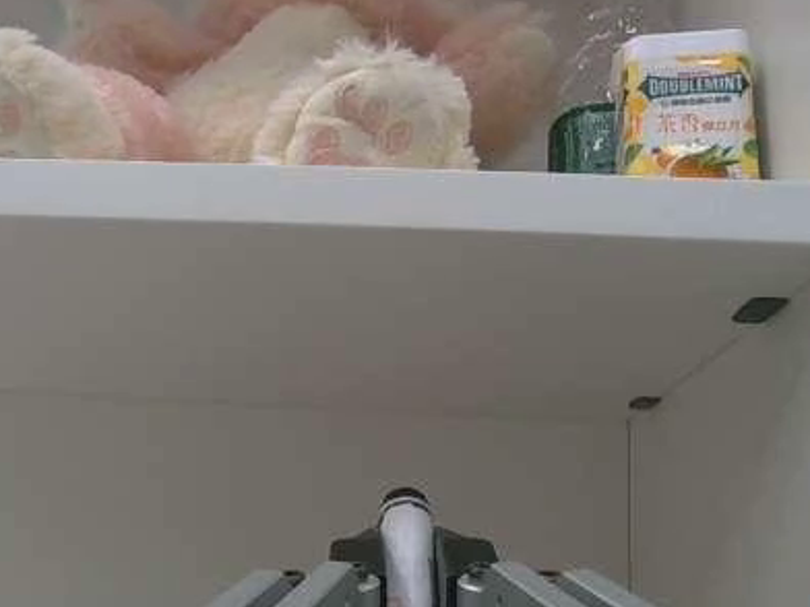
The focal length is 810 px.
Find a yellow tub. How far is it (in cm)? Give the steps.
Location: (687, 104)
Endpoints: (614, 112), (754, 102)
Apparent size = sqrt((754 - 614)**2 + (112 - 102)**2) = 140 px
Real size ~ 4.5 cm
Depth = focal length * real size / apparent size = 810 * 4.5 / 140 = 26.0 cm
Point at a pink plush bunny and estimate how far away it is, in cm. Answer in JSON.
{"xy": [259, 42], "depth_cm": 37.3}
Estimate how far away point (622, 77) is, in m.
0.281
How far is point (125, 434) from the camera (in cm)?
44.9
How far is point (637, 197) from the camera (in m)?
0.211
